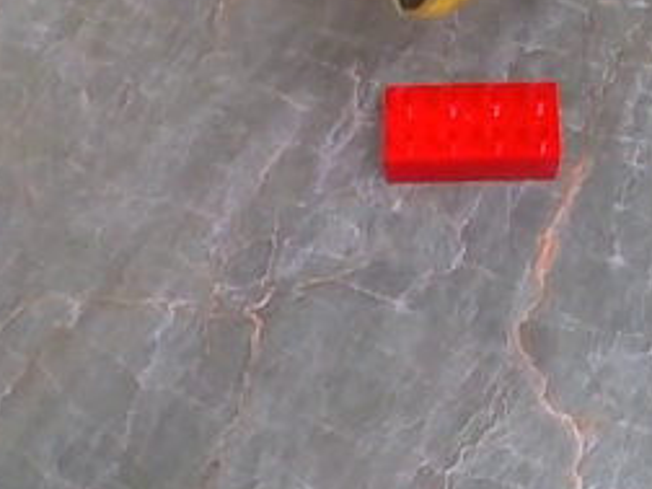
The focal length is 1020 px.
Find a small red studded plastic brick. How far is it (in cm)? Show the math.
Pixel: (443, 130)
Opposite edges: (383, 135), (559, 130)
Apparent size = sqrt((559 - 383)^2 + (135 - 130)^2) = 176 px
Real size ≈ 6.3 cm
Distance = focal length * real size / apparent size = 1020 * 6.3 / 176 = 36.5 cm
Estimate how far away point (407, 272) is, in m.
0.371
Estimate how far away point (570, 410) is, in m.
0.345
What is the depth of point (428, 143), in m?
0.369
